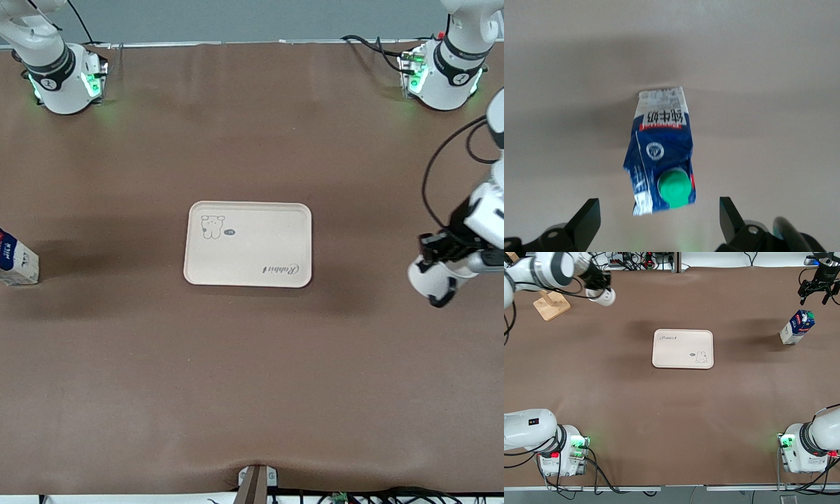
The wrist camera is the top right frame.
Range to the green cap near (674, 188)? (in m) Close to 0.185 m.
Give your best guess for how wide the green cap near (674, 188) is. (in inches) Best guess: 1.2 in.
